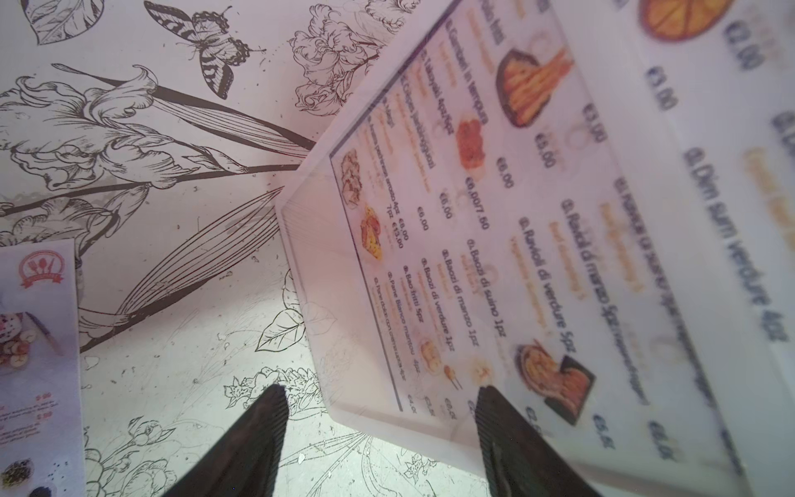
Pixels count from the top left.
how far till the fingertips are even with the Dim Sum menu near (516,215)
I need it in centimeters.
1.7 centimeters

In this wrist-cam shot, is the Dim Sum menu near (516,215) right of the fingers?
yes

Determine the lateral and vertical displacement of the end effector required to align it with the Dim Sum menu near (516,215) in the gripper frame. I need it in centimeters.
right: 4.0 centimeters, then up: 5.7 centimeters

